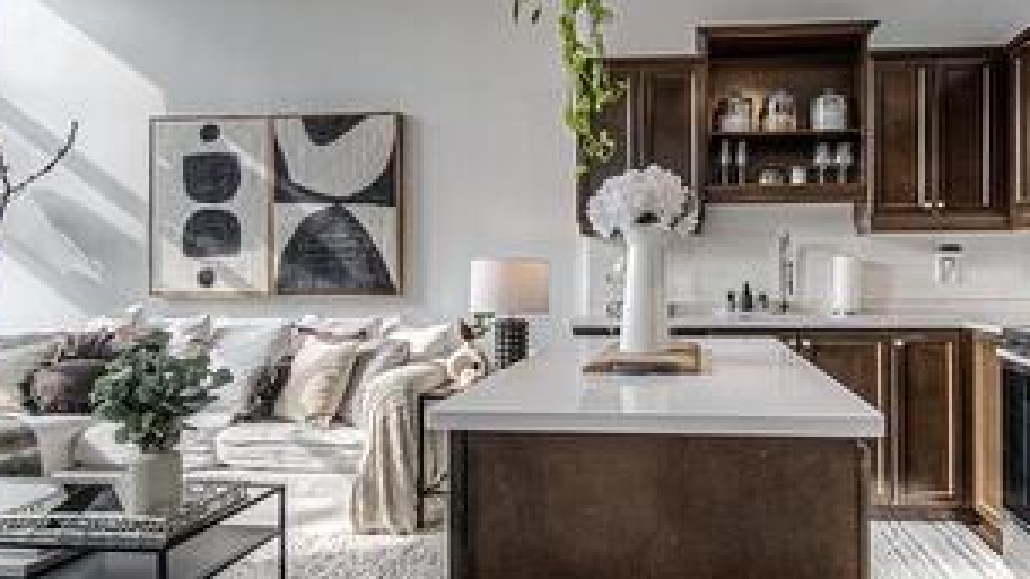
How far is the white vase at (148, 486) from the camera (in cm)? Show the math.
Opposite edges: (152, 451), (152, 516)
Physical size ≈ 19.2 cm
Size in the image = 516 − 451 = 65 px
Focal length ≈ 860 px
Distance from the camera = focal length × physical size / size in the image = 860 × 19.2 / 65 = 254.0 cm
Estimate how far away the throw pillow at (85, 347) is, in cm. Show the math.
Opposite edges: (57, 349), (115, 349)
Physical size ≈ 29.1 cm
Size in the image = 115 − 57 = 58 px
Distance from the camera = focal length × physical size / size in the image = 860 × 29.1 / 58 = 431.5 cm
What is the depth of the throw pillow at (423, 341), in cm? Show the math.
Opposite edges: (388, 339), (458, 332)
Physical size ≈ 36.0 cm
Size in the image = √((458 − 388)² + (339 − 332)²) = 70 px
Distance from the camera = focal length × physical size / size in the image = 860 × 36.0 / 70 = 442.3 cm
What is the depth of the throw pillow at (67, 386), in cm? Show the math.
Opposite edges: (30, 409), (105, 359)
Physical size ≈ 41.9 cm
Size in the image = √((105 − 30)² + (409 − 359)²) = 90 px
Distance from the camera = focal length × physical size / size in the image = 860 × 41.9 / 90 = 400.4 cm
